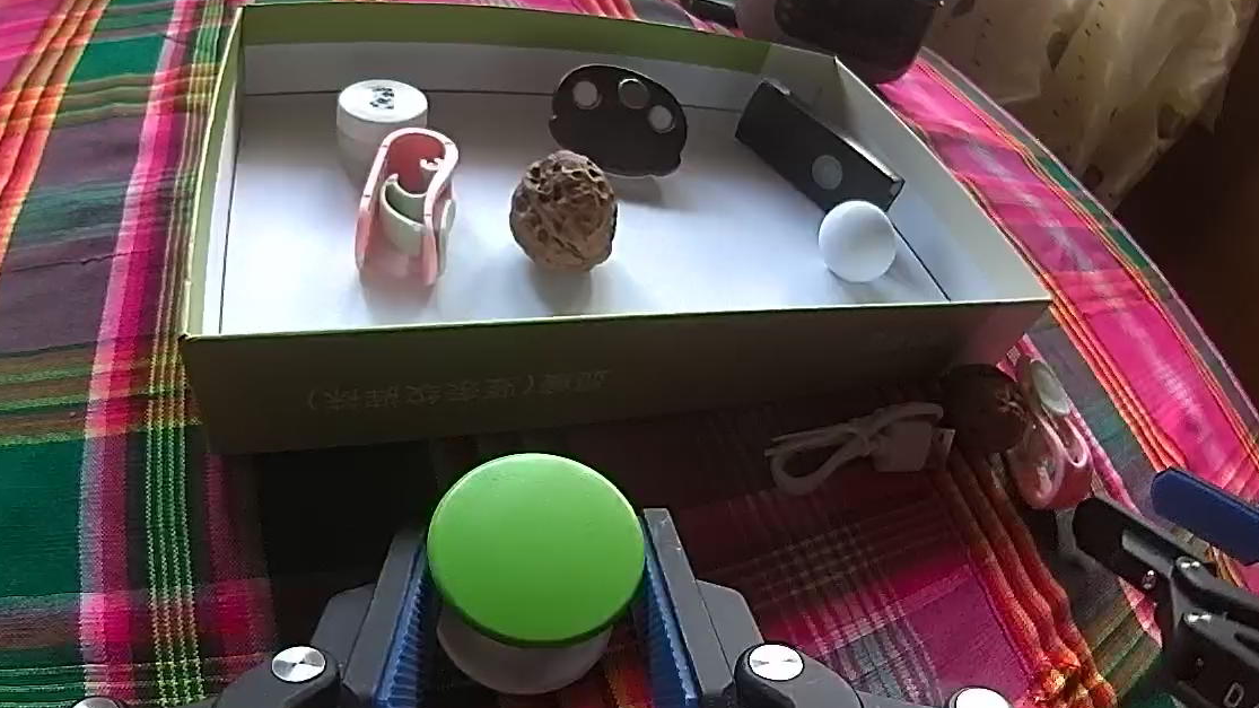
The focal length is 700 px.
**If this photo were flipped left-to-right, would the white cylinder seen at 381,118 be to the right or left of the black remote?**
right

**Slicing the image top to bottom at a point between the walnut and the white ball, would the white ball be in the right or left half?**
right

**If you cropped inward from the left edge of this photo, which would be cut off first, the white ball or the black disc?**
the black disc

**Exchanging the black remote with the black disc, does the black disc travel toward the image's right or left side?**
right

